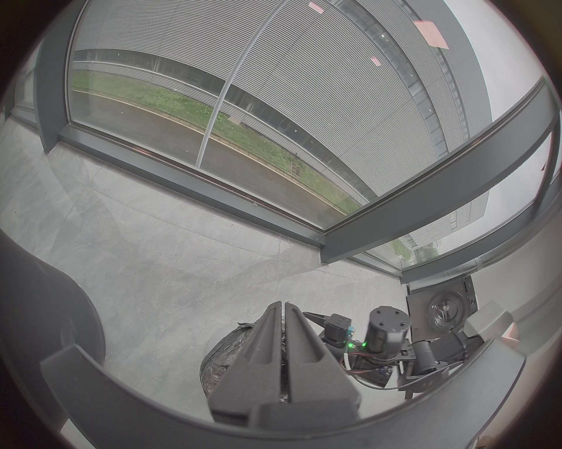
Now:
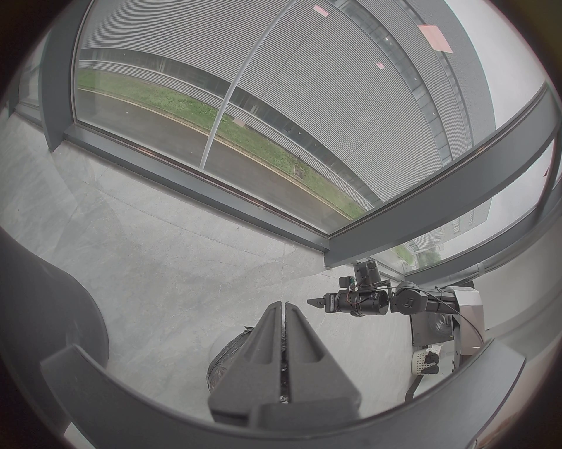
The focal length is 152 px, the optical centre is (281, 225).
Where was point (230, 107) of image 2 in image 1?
[225, 105]
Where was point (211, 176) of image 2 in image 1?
[206, 173]
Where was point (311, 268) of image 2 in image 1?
[306, 264]
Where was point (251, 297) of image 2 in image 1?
[246, 294]
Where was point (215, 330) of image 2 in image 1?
[211, 327]
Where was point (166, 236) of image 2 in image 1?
[161, 233]
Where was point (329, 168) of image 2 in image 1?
[324, 165]
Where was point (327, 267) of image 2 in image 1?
[323, 262]
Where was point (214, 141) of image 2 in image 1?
[210, 139]
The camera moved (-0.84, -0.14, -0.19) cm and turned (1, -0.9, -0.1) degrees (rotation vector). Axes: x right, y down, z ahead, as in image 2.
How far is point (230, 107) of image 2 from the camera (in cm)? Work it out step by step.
In image 1: (225, 105)
Lens distortion: too large to triangulate
Estimated depth ≈ 32.5 cm
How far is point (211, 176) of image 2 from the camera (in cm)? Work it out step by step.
In image 1: (206, 173)
Lens distortion: too large to triangulate
Estimated depth ≈ 51.5 cm
